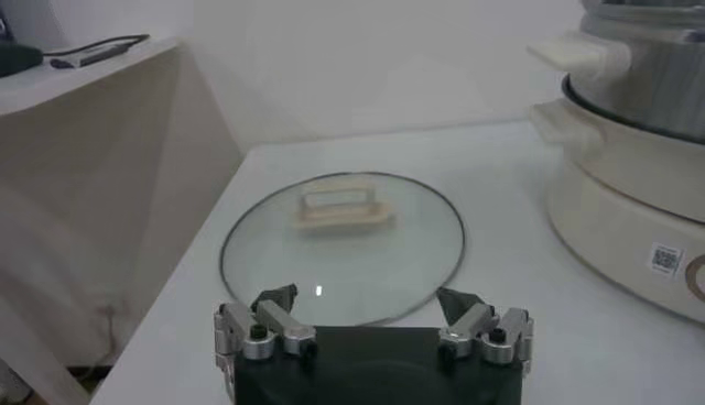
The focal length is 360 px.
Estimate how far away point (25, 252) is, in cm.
85.6
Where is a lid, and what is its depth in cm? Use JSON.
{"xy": [356, 236], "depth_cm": 41.9}
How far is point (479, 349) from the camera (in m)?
0.150
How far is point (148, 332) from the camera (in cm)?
34.3
